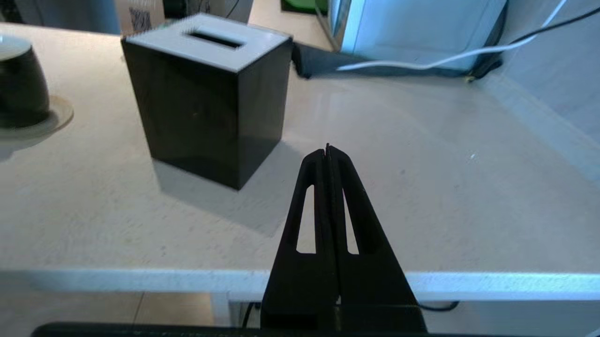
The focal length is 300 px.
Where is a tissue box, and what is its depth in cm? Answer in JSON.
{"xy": [209, 63], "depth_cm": 27.0}
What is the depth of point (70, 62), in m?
0.540
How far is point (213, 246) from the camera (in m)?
0.300
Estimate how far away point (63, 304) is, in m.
1.015
